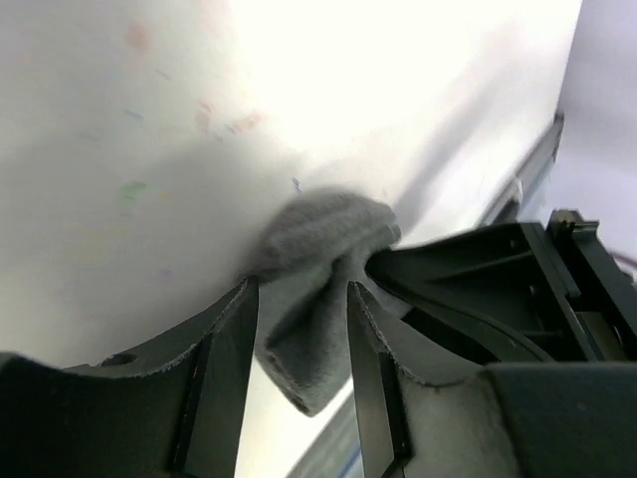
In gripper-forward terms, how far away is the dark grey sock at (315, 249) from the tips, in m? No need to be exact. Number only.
0.02

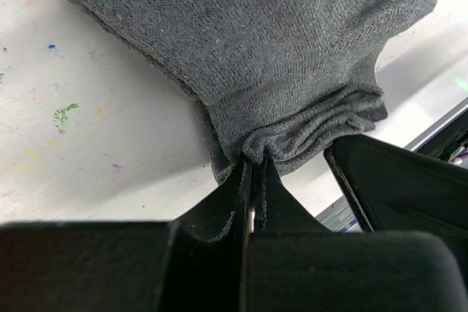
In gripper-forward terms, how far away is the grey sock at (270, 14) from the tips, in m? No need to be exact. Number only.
0.01

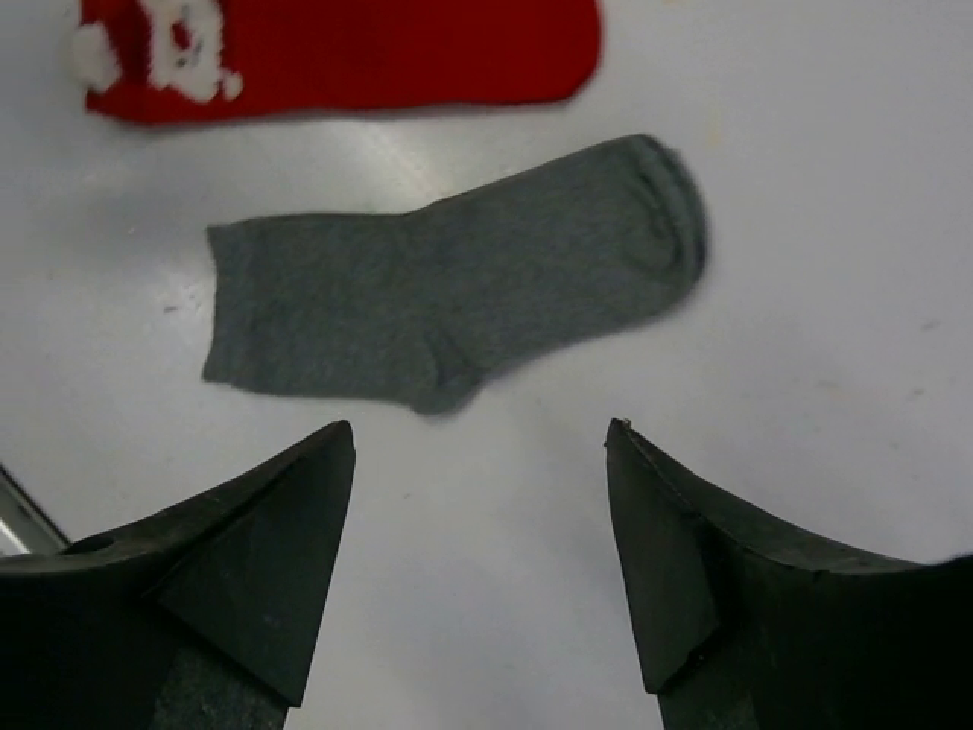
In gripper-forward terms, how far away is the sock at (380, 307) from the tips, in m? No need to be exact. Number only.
0.13

